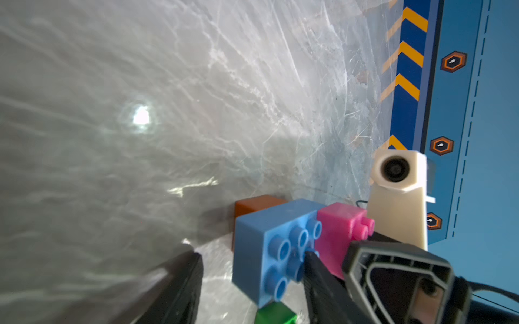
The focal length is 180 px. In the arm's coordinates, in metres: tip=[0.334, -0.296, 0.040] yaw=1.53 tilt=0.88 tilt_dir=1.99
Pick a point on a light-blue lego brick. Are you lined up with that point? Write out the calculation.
Light-blue lego brick: pixel (276, 232)
Where the gripper would land if it went straight down: (254, 261)
Offset right in the image ≈ 0.000 m
Offset up in the image ≈ 0.020 m
Image right, in the arm's axes = (cos(yaw), sin(yaw)) = (cos(1.53), sin(1.53)) = (0.041, 0.999)
Image up, in the arm's axes = (-sin(yaw), cos(yaw)) = (-0.999, 0.041)
Move = offset right · image right + offset up · image up = 0.000 · (0.041, 0.999) + 0.020 · (-0.999, 0.041) = (-0.020, 0.001) m
Goal = tip + move = (0.334, -0.296) + (-0.020, 0.001) = (0.314, -0.295) m
Distance to move = √((-0.020)² + 0.001²) = 0.02002 m
Lined up (within 0.02 m)? 0.02002 ≥ 0.02, so no
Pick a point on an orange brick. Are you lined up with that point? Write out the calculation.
Orange brick: pixel (246, 206)
Where the gripper would land if it went straight down: (254, 261)
Offset right in the image ≈ 0.009 m (measured parallel to the ground, though from here the point appears left of the landing spot)
Offset up in the image ≈ 0.021 m
Image right, in the arm's axes = (cos(yaw), sin(yaw)) = (cos(1.53), sin(1.53)) = (0.041, 0.999)
Image up, in the arm's axes = (-sin(yaw), cos(yaw)) = (-0.999, 0.041)
Move = offset right · image right + offset up · image up = 0.009 · (0.041, 0.999) + 0.021 · (-0.999, 0.041) = (-0.021, 0.010) m
Goal = tip + move = (0.334, -0.296) + (-0.021, 0.010) = (0.313, -0.286) m
Distance to move = √((-0.021)² + 0.010²) = 0.023 m
Lined up (within 0.02 m)? 0.023 ≥ 0.02, so no
